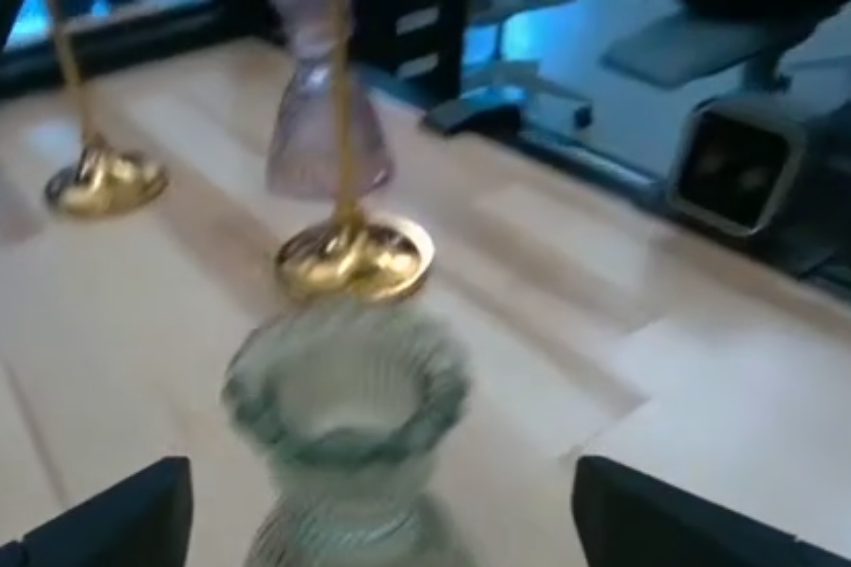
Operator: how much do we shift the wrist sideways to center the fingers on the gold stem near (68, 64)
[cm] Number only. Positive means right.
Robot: -14.1
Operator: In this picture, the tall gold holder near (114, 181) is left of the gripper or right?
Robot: left
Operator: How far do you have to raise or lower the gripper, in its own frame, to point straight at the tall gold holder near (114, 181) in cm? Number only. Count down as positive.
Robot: -3.2
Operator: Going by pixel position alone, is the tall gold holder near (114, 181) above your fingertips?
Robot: yes
